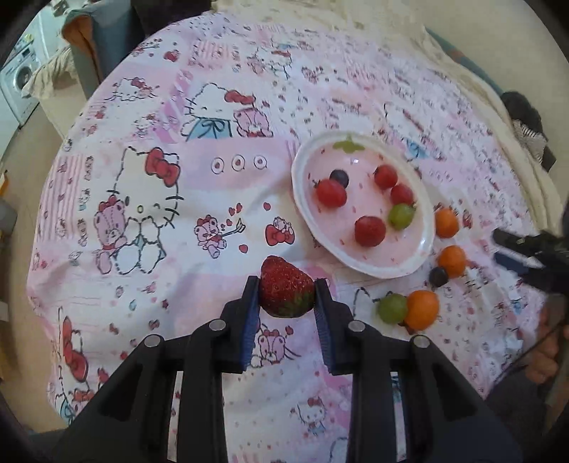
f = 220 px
Query: Please identify which of the dark grape at (339, 176) and the white plate at (301, 199) is nearest the camera.
Result: the white plate
Query: From the camera, how far is the red strawberry at (285, 287)? No need to be exact. Say it as you would aloud.
Result: one hundred six millimetres
Query: what is distance of the pink cartoon-cat cloth at (149, 185) to the camera
No need to be exact. Say it as you would aloud.
Result: one hundred eighty-three millimetres
Query: Estimate the camera's range to the spot at (375, 118). No need to be exact. Say it as you would aloud.
Result: three hundred seven millimetres
Query: So which is further, the spot at (262, 356) or the green grape at (401, 216)?
Result: the green grape at (401, 216)
